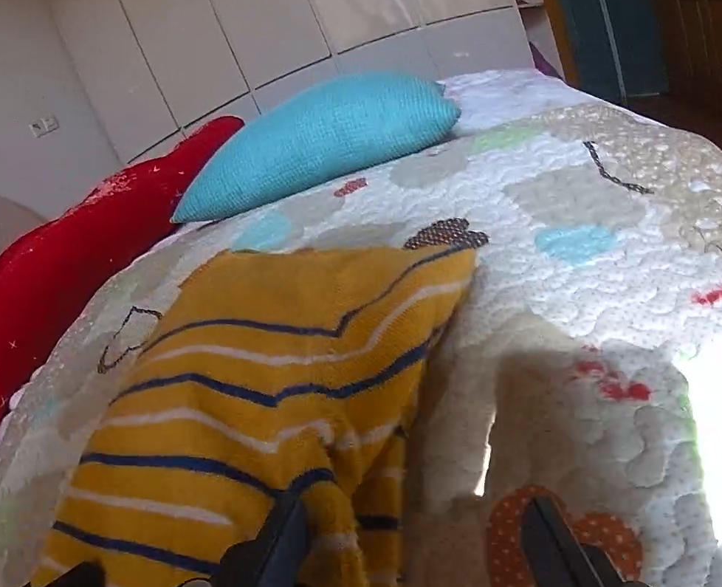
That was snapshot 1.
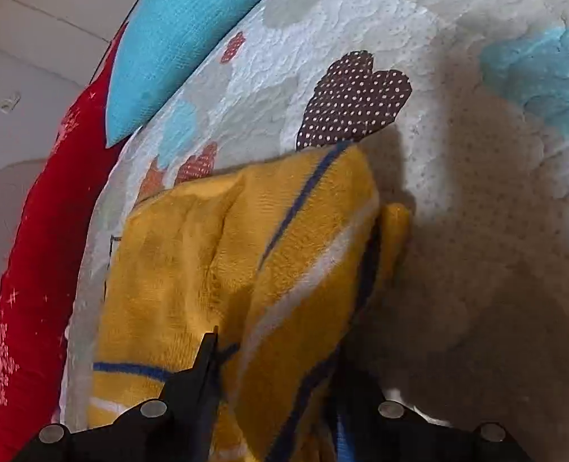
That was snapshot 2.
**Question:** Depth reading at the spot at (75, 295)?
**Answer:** 55.1 cm.

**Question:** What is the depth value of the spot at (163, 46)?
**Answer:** 38.8 cm.

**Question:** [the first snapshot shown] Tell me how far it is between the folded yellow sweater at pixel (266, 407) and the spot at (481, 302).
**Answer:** 14.3 cm.

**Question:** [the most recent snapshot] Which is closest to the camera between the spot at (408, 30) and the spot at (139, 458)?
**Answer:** The spot at (139, 458).

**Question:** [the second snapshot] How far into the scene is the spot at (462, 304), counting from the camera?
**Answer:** 9.4 cm.

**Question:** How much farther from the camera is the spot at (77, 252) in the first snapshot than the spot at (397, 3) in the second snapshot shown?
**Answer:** 53.8 cm.

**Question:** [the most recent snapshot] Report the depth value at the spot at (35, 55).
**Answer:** 163.8 cm.

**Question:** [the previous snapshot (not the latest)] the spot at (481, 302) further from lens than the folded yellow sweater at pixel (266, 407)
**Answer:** Yes.

